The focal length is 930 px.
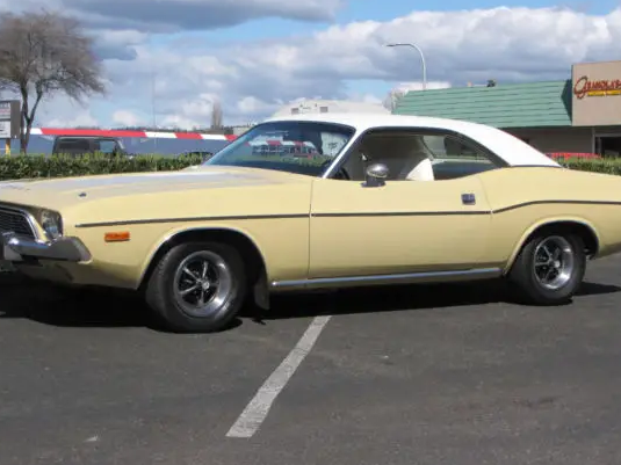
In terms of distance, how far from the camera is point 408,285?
877 centimetres

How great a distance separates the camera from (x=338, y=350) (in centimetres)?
613

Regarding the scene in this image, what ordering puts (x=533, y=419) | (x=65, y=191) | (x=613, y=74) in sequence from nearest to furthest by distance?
(x=533, y=419), (x=65, y=191), (x=613, y=74)

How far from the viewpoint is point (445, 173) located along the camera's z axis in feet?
24.8

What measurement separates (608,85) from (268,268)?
85.7 ft

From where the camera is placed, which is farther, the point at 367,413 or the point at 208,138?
the point at 208,138

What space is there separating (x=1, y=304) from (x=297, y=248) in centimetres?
267

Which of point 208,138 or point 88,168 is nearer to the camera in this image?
point 88,168

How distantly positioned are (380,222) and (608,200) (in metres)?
2.26

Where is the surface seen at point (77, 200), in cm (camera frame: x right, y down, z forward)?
(-152, -21, 606)

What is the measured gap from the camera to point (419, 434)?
14.7ft

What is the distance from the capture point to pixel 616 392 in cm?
525

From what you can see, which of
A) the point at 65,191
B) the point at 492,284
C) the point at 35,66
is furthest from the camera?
the point at 35,66

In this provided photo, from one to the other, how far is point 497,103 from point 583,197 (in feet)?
87.2

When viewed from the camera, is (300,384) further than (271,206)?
No

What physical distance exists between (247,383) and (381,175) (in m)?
2.17

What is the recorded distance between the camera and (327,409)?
482cm

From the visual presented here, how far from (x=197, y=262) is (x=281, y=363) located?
109cm

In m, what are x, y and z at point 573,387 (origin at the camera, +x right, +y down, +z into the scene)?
(1.50, 0.89, 5.34)

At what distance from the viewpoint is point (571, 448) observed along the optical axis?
4.31 m

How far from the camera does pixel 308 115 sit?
7.80 metres

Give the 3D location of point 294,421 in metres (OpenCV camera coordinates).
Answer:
(-0.08, 0.93, 4.62)

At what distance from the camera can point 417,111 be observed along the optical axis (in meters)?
35.2
